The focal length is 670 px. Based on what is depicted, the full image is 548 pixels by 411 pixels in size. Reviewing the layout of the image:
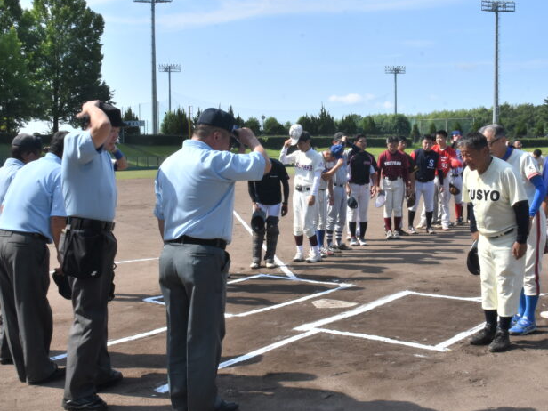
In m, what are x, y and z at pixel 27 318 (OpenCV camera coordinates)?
(-2.13, 0.98, 5.82)

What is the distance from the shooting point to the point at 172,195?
5.10m

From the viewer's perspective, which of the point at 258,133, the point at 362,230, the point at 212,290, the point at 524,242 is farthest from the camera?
the point at 258,133

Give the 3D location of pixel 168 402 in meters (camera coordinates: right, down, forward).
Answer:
(-0.87, 1.63, 5.49)

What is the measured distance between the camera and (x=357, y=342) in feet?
23.2

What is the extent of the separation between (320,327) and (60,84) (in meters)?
76.4

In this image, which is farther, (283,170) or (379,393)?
(283,170)

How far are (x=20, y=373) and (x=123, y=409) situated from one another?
1.30 meters

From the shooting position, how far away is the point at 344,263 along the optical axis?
1224cm

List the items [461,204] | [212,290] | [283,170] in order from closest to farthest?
1. [212,290]
2. [283,170]
3. [461,204]

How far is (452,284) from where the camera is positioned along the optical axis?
1011cm

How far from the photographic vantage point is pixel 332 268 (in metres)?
11.8

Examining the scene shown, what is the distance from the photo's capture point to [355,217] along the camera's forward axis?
14.9 meters

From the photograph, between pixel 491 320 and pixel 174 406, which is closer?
pixel 174 406

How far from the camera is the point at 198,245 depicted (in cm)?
496

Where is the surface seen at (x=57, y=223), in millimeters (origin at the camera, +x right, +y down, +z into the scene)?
(-1828, 157, 5717)

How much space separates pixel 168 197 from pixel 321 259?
7.91m

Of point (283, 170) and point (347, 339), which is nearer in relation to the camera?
point (347, 339)

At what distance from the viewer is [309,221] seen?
12.2 meters

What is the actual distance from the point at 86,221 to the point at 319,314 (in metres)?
3.87

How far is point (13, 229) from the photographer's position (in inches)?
233

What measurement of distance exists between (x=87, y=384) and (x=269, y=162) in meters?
2.27

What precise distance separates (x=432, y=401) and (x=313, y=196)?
7057 millimetres
